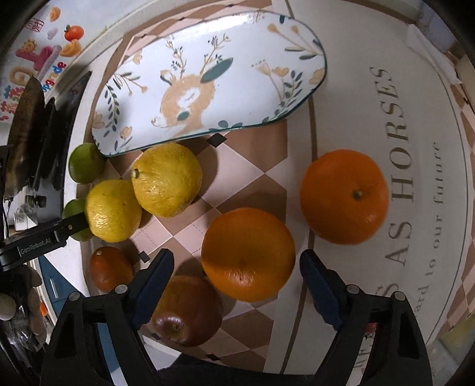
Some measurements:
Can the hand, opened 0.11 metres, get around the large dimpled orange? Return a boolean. true
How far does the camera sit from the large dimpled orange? The depth of the large dimpled orange is 0.093 metres.
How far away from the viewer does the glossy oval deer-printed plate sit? The estimated depth of the glossy oval deer-printed plate from the camera is 0.103 metres.
